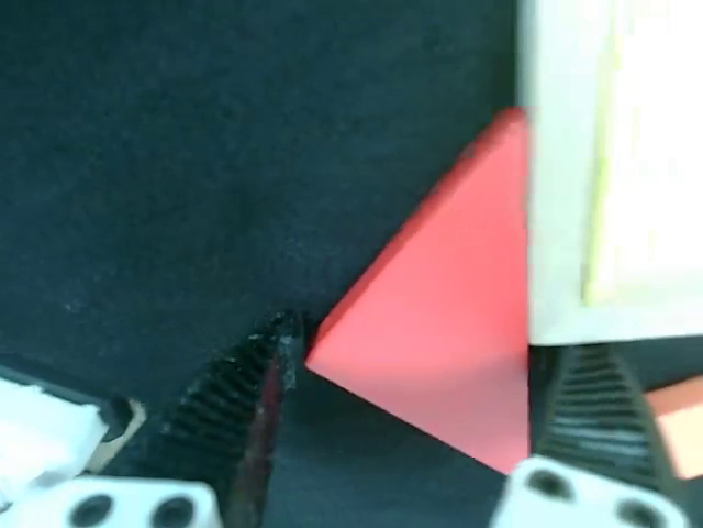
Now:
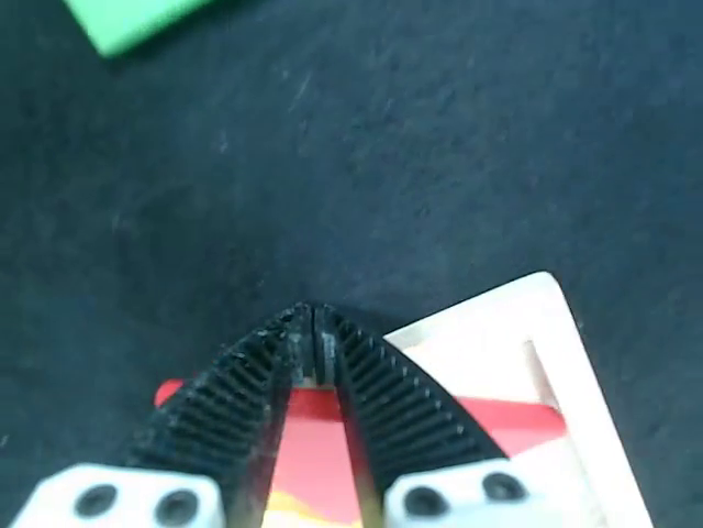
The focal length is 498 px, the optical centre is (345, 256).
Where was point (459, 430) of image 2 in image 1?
on the gripper
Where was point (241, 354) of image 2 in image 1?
on the gripper
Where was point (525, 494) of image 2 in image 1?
on the gripper
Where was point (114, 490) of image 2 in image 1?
on the gripper
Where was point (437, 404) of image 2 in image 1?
on the gripper
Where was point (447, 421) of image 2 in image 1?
on the gripper
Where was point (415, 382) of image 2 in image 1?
on the gripper
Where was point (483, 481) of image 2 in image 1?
on the gripper
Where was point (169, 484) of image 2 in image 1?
on the gripper
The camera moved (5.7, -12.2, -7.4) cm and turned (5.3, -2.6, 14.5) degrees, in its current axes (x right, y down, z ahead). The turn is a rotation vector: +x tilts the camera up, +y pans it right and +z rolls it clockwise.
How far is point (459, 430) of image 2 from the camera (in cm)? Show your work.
In image 1: it moves with the camera, so can't triangulate
Depth ~ 8.9 cm
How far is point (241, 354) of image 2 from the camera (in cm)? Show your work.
In image 1: it moves with the camera, so can't triangulate
Depth ~ 10.9 cm
